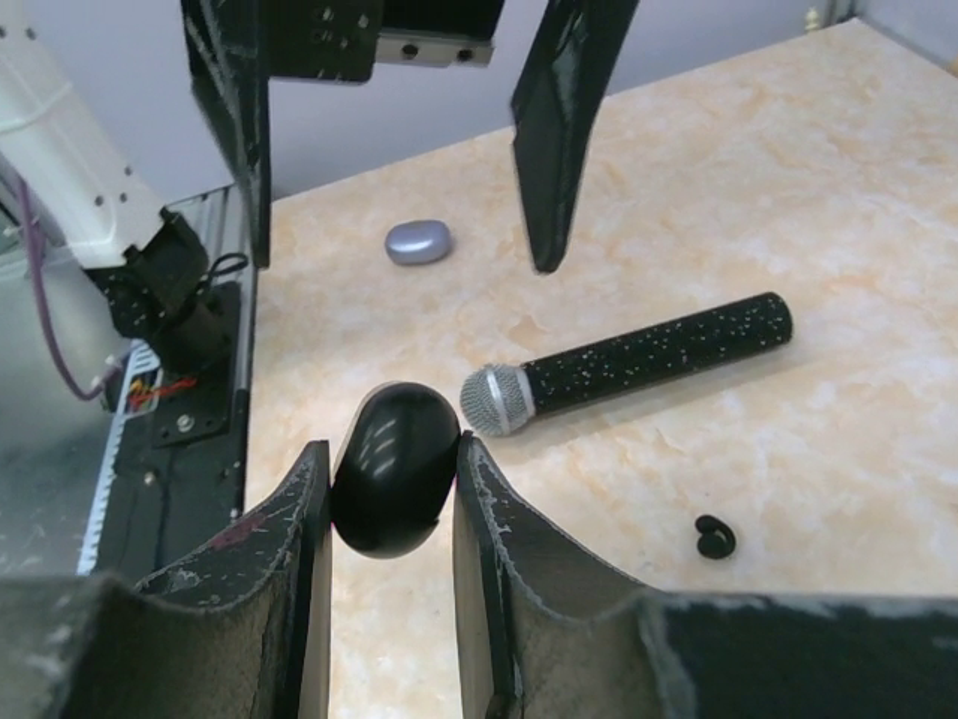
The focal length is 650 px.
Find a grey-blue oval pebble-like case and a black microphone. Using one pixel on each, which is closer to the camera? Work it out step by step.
Grey-blue oval pebble-like case: pixel (418, 241), depth ~ 61.3 cm
Black microphone: pixel (636, 360), depth ~ 44.5 cm
Compare the depths: 44.5 < 61.3
Closer to the camera: black microphone
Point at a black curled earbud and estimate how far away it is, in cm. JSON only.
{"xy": [714, 537], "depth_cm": 37.6}
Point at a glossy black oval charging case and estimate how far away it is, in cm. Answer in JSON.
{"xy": [392, 468], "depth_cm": 12.8}
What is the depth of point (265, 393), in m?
0.57
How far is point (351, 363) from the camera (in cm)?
56.3
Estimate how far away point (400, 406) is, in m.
0.14
